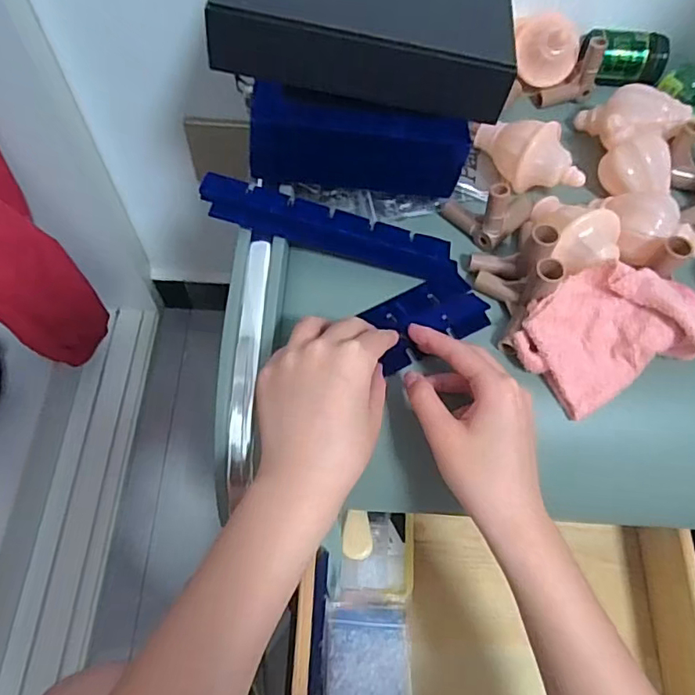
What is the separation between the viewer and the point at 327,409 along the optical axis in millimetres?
288

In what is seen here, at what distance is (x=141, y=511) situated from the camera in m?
0.770

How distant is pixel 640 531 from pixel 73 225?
2.550ft

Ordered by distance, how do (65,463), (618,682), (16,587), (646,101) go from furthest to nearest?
(65,463), (16,587), (646,101), (618,682)

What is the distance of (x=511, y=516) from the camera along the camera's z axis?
28.9 centimetres

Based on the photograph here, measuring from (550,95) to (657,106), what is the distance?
98mm

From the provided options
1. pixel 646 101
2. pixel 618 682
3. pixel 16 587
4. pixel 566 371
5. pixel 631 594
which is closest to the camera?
pixel 618 682

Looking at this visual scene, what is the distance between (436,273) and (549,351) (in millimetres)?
101

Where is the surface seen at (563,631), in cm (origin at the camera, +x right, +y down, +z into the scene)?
(11.2, 14.8, 27.4)

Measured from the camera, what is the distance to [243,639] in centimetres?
25.7

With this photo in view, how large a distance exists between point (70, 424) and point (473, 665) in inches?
25.48

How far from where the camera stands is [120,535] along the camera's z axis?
749mm

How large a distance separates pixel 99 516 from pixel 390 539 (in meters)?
0.474

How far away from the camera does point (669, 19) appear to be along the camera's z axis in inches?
20.66

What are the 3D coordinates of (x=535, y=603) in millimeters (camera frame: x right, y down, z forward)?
(99, 135, 279)

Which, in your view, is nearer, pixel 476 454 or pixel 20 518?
pixel 476 454

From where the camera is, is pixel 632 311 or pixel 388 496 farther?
pixel 388 496

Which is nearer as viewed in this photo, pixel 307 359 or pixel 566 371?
pixel 307 359

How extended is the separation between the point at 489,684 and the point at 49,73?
0.729 m

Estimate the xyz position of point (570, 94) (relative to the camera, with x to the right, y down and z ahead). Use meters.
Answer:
(0.201, -0.226, 0.506)

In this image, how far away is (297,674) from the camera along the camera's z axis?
1.303 feet

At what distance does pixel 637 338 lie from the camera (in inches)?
14.58

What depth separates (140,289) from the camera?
872mm
